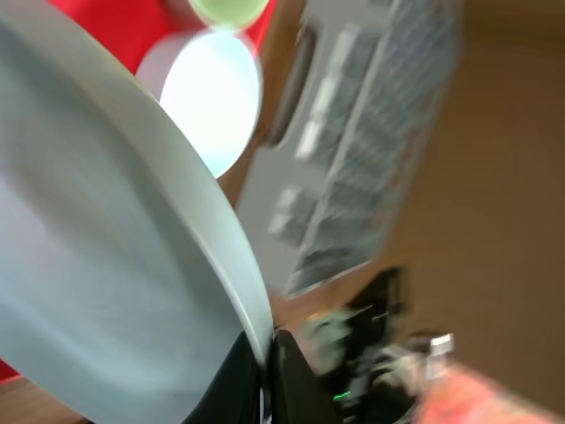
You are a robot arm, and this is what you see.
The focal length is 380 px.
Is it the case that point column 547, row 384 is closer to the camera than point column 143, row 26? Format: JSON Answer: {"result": false}
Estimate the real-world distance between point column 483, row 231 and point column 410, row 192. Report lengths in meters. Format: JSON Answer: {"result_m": 0.161}
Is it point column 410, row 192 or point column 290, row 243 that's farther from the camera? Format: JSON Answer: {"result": "point column 410, row 192"}
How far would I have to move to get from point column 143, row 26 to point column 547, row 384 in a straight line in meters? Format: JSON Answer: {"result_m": 0.851}
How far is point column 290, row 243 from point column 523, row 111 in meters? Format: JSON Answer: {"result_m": 0.616}
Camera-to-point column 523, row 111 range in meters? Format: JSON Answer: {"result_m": 0.779}
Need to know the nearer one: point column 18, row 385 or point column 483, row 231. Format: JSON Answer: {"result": "point column 18, row 385"}
